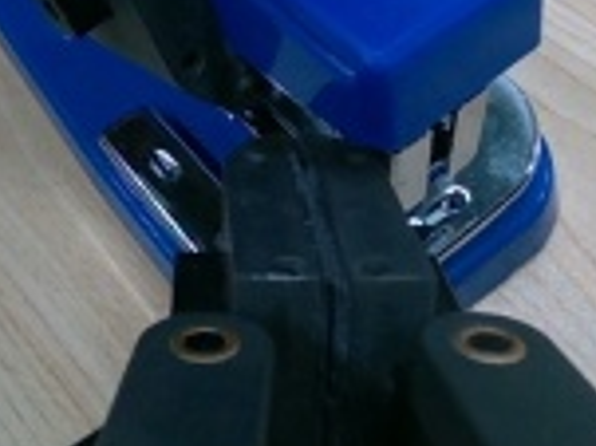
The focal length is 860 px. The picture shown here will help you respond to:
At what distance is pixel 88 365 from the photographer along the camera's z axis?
126 millimetres

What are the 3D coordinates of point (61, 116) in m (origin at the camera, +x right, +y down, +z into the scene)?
(-0.038, -0.017, 0.135)

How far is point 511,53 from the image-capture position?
0.270 feet

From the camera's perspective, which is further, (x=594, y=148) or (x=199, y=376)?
(x=594, y=148)

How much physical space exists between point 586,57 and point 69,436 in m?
0.104

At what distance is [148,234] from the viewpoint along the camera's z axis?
126mm

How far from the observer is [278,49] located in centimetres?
8.7

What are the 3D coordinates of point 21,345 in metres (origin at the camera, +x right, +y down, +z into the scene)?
(-0.042, 0.018, 0.128)

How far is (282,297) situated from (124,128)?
70 millimetres

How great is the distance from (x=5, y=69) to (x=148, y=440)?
118 millimetres

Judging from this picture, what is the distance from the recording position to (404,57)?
7.9 centimetres

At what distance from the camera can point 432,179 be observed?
10.4cm

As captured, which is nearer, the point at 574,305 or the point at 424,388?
the point at 424,388

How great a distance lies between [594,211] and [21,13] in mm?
100

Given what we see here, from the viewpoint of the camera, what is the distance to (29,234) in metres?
0.137

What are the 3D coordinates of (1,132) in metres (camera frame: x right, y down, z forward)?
(-0.052, -0.016, 0.147)

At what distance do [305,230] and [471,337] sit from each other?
1.5 cm

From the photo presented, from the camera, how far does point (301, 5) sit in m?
0.082

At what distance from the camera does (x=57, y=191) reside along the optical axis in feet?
0.460

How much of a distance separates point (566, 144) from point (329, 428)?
0.087 m
